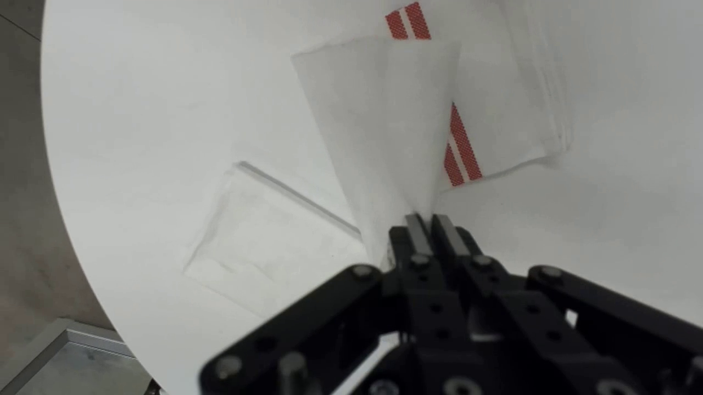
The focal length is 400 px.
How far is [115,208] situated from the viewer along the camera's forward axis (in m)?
0.404

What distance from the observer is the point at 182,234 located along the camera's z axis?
0.406 meters

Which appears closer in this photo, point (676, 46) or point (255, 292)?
point (676, 46)

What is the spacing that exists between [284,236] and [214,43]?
17.3 cm

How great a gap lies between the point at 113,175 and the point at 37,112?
3.899 ft

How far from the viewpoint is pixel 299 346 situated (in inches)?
3.63

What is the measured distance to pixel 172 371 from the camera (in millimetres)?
497

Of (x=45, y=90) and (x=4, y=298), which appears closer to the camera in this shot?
(x=45, y=90)

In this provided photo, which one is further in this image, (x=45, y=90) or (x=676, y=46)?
(x=45, y=90)

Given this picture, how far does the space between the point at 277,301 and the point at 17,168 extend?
143.9 cm

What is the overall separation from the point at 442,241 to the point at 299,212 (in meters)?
0.229

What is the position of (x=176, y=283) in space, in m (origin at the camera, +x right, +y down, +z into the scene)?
(-0.192, 0.091, 0.435)

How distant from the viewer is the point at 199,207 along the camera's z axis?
1.274ft

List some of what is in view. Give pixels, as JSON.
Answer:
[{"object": "towel", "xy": [379, 109]}]

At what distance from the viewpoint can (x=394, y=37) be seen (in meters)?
0.297

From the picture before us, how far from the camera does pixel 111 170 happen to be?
0.385 meters

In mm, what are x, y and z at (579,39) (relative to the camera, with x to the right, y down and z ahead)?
(160, -113, 286)

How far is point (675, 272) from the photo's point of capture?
0.362m
